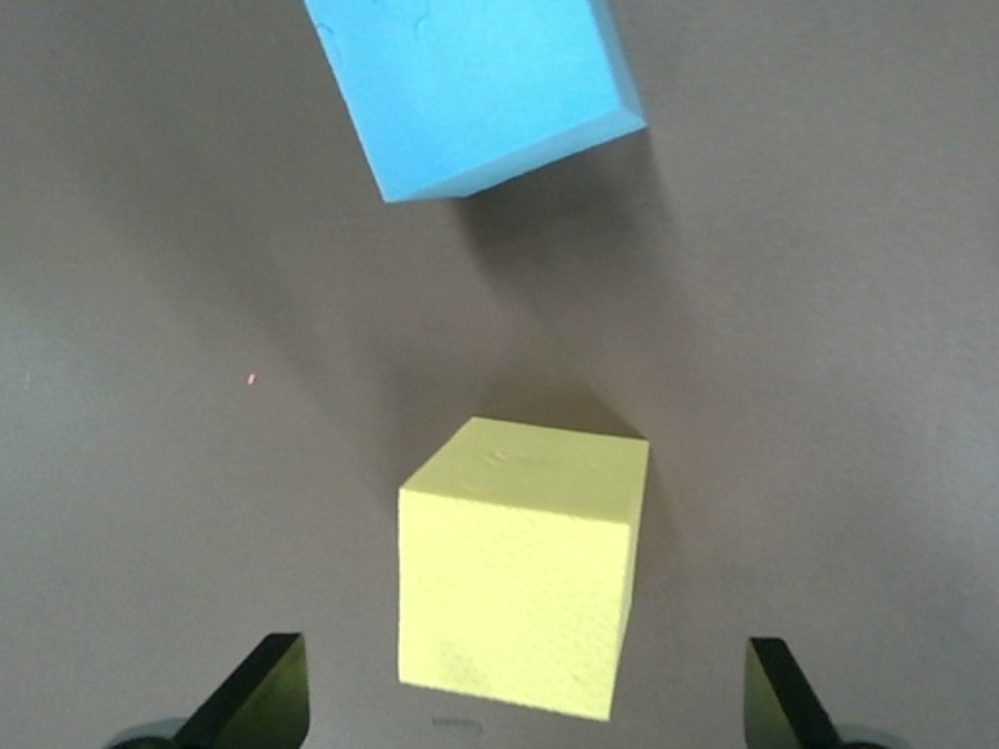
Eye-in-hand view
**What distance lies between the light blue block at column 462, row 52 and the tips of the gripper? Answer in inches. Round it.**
about 5 inches

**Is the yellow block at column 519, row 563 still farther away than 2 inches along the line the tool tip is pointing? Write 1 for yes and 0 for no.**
0

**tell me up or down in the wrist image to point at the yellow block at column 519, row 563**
up

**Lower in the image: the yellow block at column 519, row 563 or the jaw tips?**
the jaw tips

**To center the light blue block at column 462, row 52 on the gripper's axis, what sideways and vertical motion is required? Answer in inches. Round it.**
1 inch left and 5 inches up

